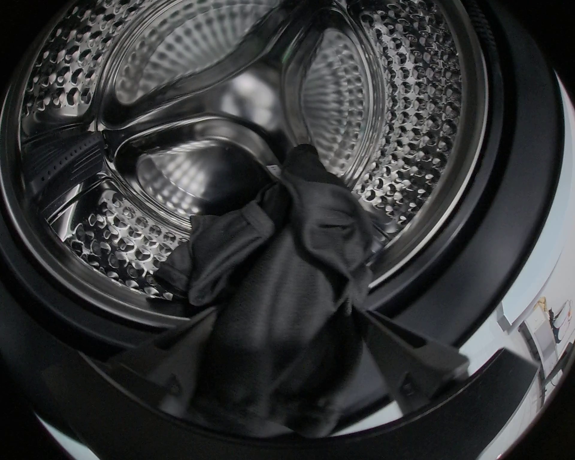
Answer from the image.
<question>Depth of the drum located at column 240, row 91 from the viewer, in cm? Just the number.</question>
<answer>16.0</answer>
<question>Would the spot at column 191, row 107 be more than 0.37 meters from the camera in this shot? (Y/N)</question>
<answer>N</answer>
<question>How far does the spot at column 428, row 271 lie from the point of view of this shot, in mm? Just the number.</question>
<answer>210</answer>
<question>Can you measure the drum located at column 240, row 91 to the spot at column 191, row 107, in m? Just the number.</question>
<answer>0.071</answer>
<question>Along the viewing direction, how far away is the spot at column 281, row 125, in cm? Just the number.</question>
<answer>20.7</answer>
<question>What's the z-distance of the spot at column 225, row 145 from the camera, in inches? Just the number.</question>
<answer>8.3</answer>
